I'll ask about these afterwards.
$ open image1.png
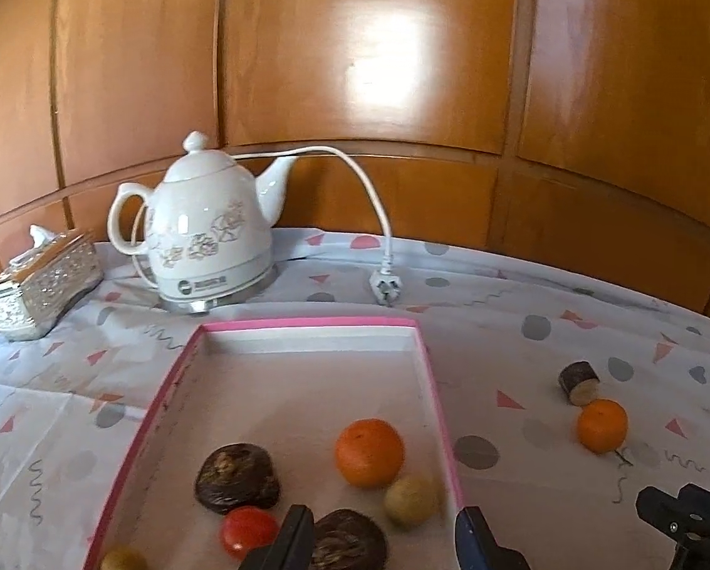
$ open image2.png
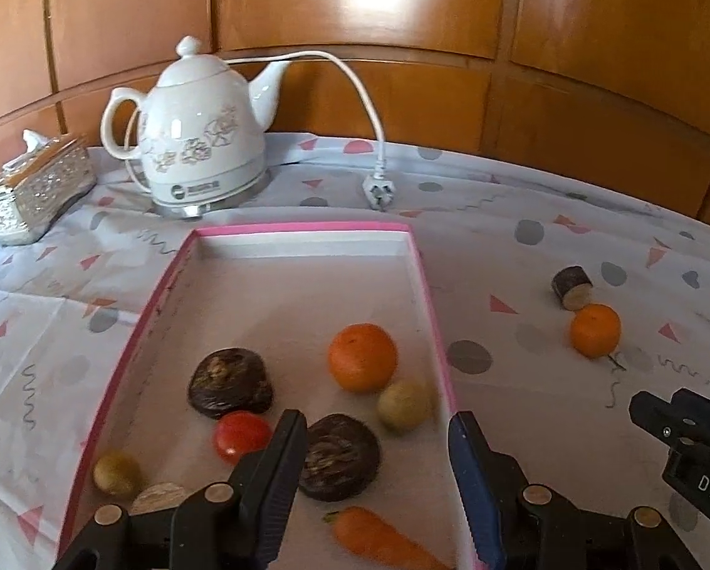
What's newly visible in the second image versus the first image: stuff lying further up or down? Down
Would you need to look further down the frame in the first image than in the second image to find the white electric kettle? Yes
